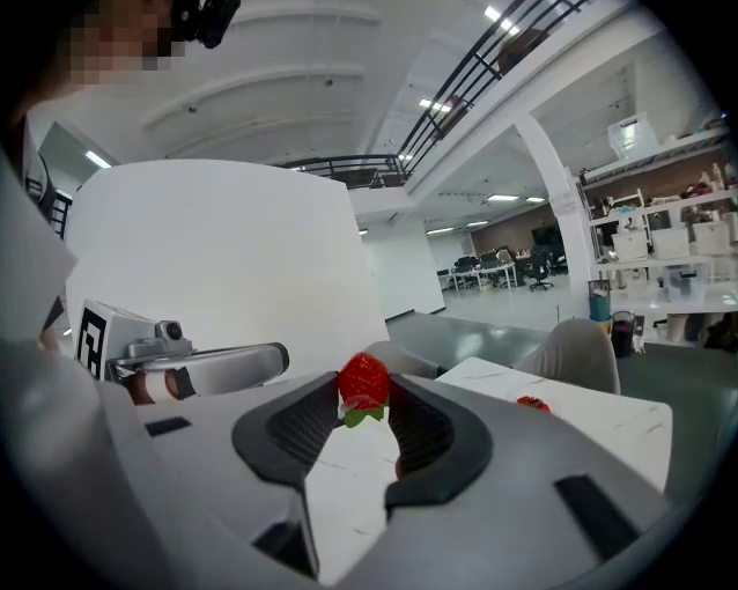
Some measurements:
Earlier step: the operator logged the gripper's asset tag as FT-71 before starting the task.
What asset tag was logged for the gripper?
FT-71

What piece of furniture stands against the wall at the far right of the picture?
a shelving unit

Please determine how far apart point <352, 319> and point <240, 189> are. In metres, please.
1.27 m.

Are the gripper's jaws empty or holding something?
holding something

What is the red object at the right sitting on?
the white marbled tabletop

